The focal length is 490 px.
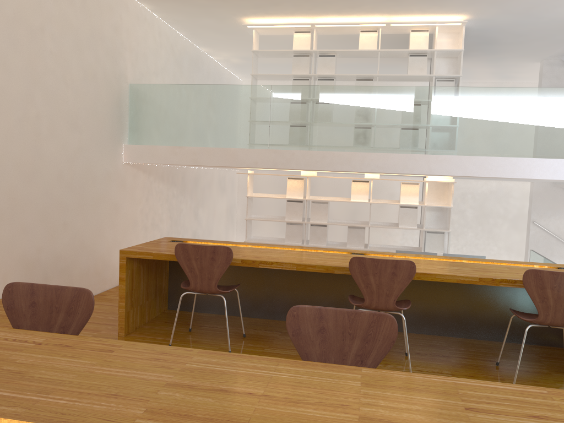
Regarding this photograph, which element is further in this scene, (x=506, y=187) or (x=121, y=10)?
(x=506, y=187)

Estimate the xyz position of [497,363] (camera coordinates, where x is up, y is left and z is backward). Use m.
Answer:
(-0.97, -1.38, -3.12)

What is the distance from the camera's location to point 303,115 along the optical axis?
5.77 m

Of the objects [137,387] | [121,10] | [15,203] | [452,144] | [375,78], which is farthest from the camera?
[375,78]

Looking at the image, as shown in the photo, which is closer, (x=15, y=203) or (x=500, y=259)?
(x=15, y=203)

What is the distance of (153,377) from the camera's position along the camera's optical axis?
1.30 m

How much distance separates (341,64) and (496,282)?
7119 mm

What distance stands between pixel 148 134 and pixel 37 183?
1.82 metres

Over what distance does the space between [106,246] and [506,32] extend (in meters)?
6.12

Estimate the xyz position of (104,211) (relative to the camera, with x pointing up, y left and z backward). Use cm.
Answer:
(0, 209, -576)

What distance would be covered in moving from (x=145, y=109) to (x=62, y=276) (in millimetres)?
2300

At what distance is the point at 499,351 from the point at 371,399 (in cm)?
258

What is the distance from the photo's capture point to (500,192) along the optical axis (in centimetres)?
1034

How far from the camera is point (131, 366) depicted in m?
1.37

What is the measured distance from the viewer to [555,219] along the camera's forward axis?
839 centimetres

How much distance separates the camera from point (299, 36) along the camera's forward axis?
6878 mm

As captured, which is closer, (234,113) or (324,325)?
(324,325)

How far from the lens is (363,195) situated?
6.84 metres

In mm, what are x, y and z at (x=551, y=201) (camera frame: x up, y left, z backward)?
(165, -4628, -8384)

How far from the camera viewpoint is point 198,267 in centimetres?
312

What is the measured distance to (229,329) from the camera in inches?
143

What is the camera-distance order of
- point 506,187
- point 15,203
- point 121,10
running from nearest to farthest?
point 15,203 → point 121,10 → point 506,187

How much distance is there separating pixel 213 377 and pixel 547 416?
838 mm
